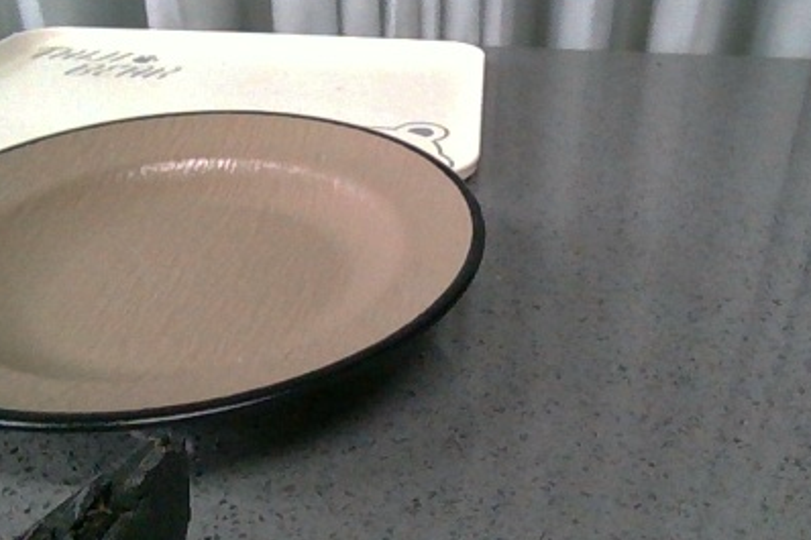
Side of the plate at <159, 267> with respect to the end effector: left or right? Confirmed: left.
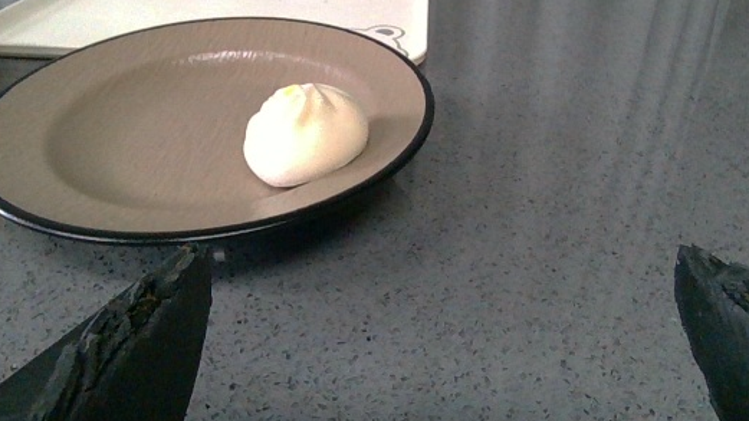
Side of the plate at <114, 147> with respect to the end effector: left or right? Confirmed: left.
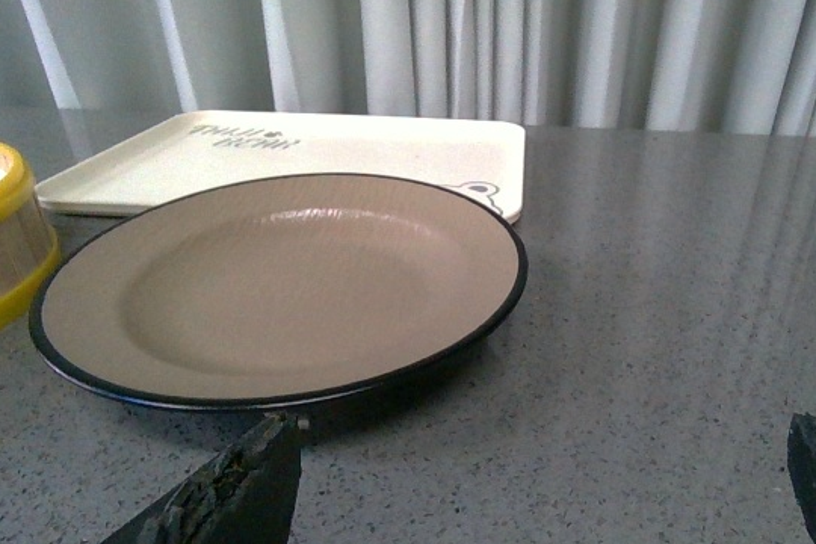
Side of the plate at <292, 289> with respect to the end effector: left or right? Confirmed: left.
